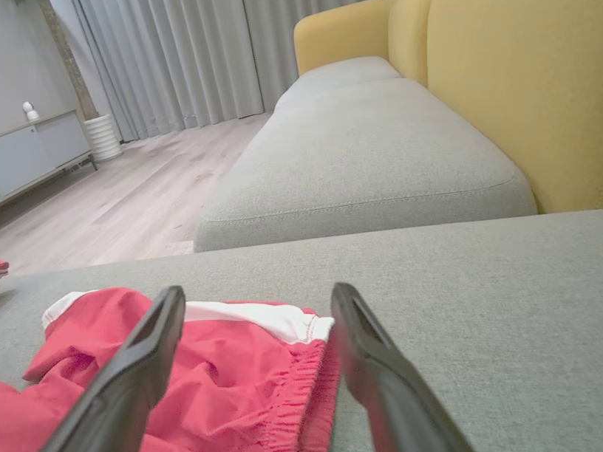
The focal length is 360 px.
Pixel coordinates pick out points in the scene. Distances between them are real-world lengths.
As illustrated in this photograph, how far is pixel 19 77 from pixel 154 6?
1.407 meters

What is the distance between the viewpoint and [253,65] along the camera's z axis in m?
3.646

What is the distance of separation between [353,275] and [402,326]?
8.0cm

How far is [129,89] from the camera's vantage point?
3.784 meters

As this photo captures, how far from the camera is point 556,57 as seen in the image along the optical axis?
1.843ft

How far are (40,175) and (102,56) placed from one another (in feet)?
6.133

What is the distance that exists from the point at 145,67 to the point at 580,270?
13.640 feet

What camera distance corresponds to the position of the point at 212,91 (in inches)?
147.82

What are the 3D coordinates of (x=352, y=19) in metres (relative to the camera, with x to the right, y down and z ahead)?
(0.320, -1.349, 2.595)

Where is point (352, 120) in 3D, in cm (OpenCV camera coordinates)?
(11.9, -25.2, 93.9)

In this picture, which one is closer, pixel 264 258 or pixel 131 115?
pixel 264 258

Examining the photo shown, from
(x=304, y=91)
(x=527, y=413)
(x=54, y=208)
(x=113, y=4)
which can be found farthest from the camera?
(x=113, y=4)

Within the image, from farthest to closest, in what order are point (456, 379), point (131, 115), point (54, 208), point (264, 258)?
1. point (131, 115)
2. point (54, 208)
3. point (264, 258)
4. point (456, 379)

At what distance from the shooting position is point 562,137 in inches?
21.81

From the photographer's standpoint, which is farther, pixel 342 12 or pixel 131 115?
pixel 131 115

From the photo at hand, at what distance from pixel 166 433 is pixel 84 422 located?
0.155m

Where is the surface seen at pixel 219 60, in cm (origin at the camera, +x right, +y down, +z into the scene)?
(-79.9, -159.5, 363.5)

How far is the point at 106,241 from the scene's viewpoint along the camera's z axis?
1535mm

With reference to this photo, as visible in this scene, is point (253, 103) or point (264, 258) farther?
point (253, 103)

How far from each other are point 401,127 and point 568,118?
0.325 meters

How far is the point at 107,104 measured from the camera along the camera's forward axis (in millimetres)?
3805

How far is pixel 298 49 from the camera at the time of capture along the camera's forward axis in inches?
107.62

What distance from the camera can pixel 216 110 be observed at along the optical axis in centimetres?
383.8
